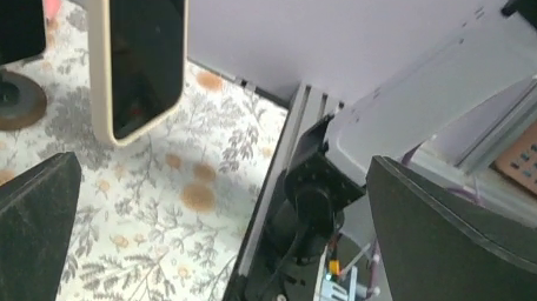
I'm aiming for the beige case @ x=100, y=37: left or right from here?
Left.
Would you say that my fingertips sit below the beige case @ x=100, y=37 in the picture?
Yes.
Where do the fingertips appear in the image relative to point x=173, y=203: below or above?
Above.
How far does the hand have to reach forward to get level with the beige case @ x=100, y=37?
9 cm.
